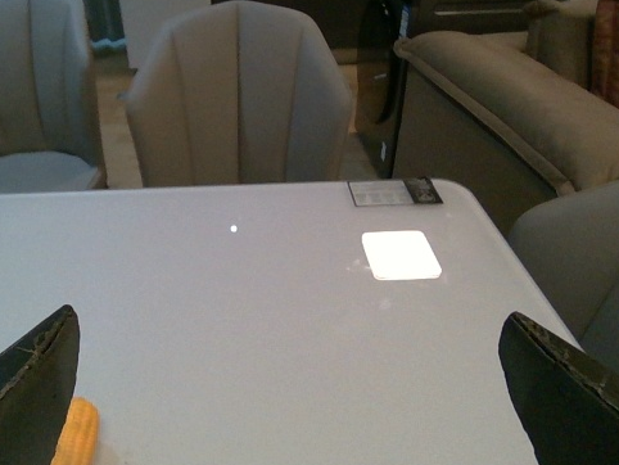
### The corn: lateral and vertical shift needed to align the TCP? Round it.
0.15 m left and 0.30 m down should do it.

### how far ahead along the gripper direction is the corn
Round it.
Looks like 0.17 m.

